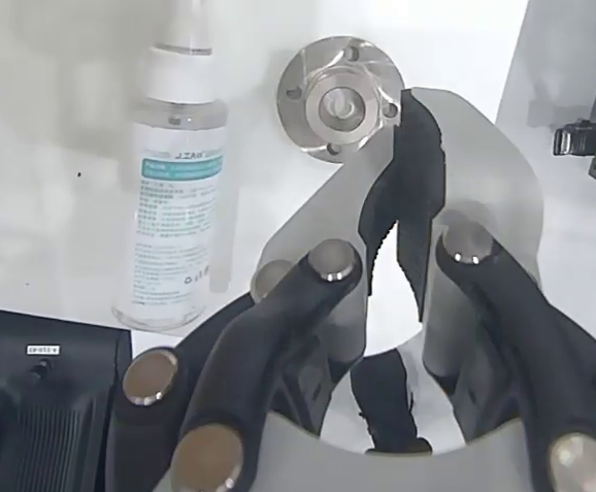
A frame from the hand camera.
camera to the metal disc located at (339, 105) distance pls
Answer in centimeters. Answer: 19.8 cm.
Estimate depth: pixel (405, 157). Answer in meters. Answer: 0.112 m or so.
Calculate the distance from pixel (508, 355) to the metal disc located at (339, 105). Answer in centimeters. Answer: Looks like 14.4 cm.
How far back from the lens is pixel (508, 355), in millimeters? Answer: The depth is 74 mm.
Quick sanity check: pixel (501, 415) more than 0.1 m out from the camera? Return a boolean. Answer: False
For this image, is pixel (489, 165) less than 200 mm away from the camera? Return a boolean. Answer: True
